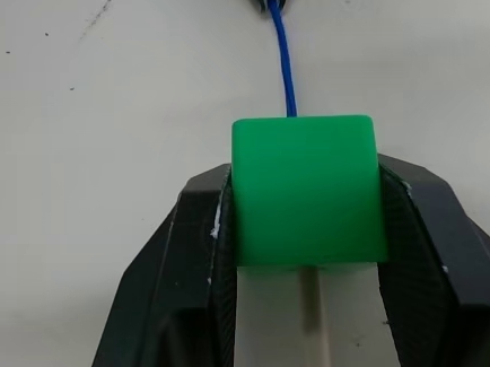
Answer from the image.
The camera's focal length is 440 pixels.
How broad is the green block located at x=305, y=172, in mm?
Around 27 millimeters.
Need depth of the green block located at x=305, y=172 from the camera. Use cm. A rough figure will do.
Around 8 centimeters.
